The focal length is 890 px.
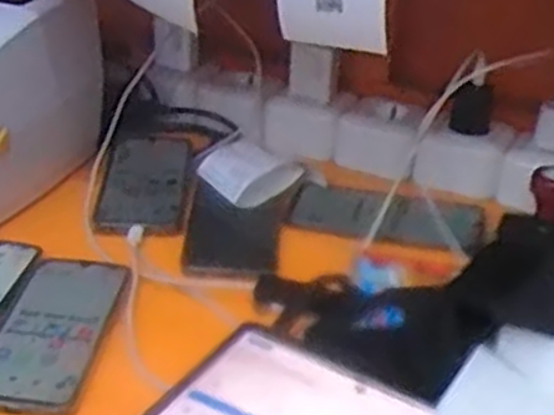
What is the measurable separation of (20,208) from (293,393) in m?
0.331

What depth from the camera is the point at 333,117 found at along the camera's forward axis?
2.894 ft

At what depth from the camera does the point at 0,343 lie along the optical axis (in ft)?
1.999

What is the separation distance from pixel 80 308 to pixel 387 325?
0.225 meters

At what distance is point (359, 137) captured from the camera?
0.889m

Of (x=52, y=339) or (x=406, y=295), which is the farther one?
(x=406, y=295)

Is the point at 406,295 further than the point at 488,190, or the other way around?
the point at 488,190

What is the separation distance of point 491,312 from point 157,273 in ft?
0.835

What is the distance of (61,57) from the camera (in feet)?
2.606

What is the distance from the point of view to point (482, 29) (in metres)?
1.005

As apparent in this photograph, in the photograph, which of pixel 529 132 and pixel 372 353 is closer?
pixel 372 353

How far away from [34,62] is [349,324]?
0.353 m

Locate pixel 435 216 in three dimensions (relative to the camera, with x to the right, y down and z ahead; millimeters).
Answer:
(140, 8, 806)

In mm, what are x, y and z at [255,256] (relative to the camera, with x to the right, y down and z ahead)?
(-19, 45, 819)

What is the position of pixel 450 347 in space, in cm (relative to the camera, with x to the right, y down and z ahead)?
(12.1, 9.8, 63.2)

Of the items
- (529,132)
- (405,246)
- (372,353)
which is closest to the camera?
(372,353)

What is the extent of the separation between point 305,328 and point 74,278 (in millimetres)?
189

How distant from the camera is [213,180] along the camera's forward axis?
791mm

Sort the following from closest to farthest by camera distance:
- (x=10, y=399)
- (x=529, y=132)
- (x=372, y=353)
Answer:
(x=10, y=399) → (x=372, y=353) → (x=529, y=132)

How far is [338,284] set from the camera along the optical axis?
65.9 centimetres

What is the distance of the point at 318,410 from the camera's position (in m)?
0.576

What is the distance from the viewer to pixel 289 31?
2.166 ft
